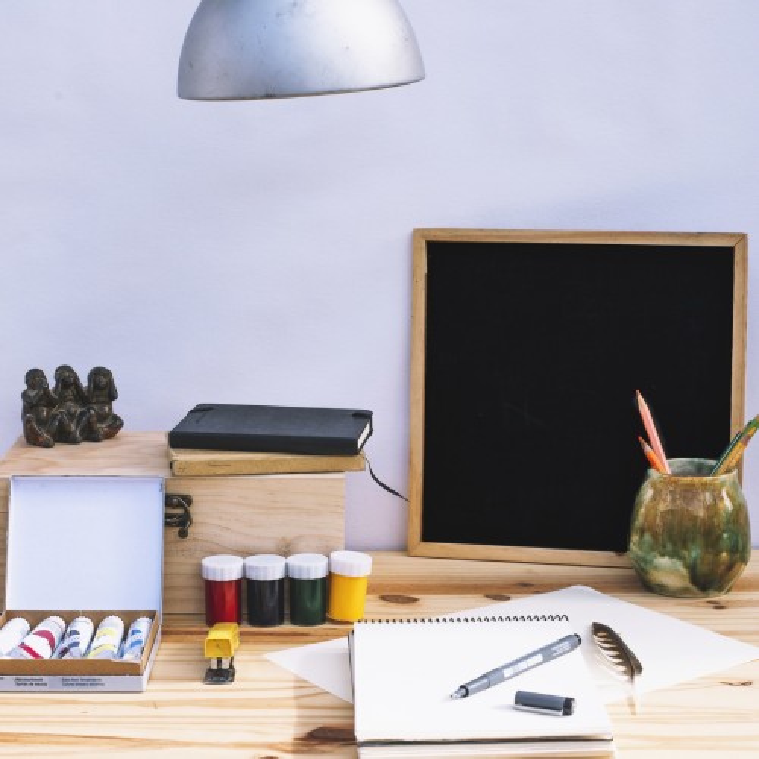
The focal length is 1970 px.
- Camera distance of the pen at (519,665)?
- approx. 164.2 cm
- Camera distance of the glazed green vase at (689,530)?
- approx. 184.6 cm
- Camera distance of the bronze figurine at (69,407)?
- approx. 190.1 cm
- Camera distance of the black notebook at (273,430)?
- approx. 182.6 cm
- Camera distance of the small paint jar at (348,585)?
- approx. 179.3 cm
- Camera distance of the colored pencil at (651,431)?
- approx. 188.0 cm
